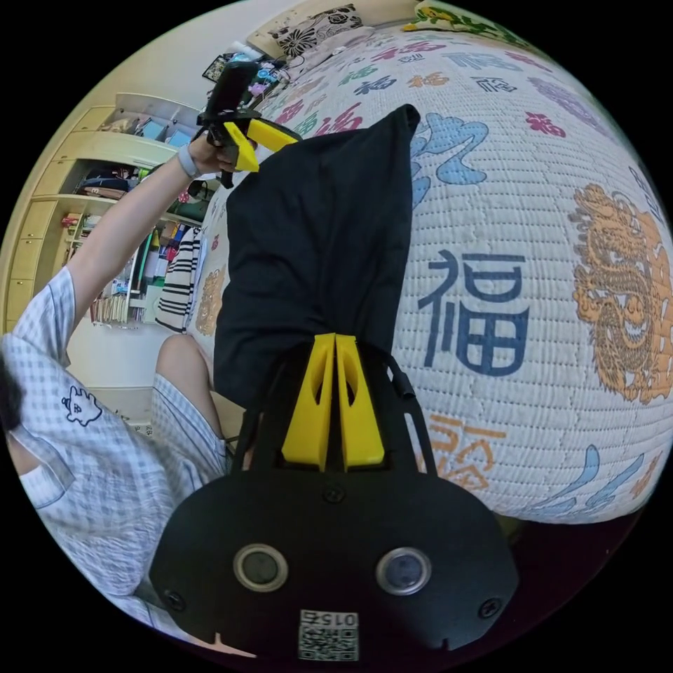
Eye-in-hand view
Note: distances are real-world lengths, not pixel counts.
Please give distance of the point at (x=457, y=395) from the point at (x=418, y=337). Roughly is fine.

44 millimeters

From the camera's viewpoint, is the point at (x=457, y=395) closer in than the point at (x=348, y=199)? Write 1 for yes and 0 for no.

1

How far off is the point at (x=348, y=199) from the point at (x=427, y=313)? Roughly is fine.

110 millimeters

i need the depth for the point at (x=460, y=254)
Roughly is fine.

104 millimeters

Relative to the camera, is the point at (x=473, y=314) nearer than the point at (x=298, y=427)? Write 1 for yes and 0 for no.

0

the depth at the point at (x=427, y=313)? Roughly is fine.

118 millimeters

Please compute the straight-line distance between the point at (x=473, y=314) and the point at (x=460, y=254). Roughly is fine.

40 millimeters

